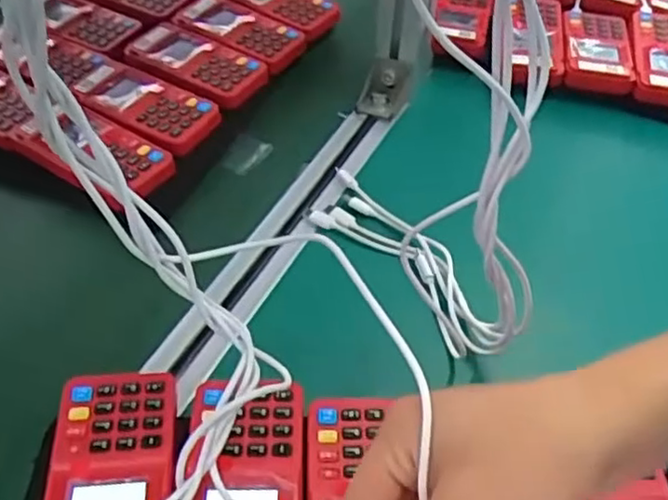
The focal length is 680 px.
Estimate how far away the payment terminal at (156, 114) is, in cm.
55.3
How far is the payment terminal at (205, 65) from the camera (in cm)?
59.4
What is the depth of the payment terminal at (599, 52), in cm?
64.5
